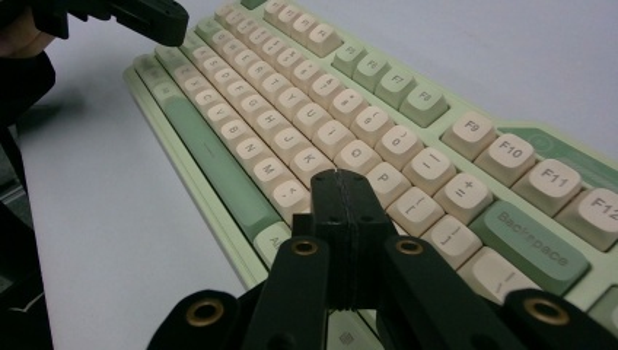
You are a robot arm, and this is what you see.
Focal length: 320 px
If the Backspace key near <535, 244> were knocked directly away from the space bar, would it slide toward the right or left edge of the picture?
right
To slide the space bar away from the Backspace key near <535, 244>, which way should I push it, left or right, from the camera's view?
left
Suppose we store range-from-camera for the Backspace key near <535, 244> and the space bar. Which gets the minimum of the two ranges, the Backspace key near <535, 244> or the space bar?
the Backspace key
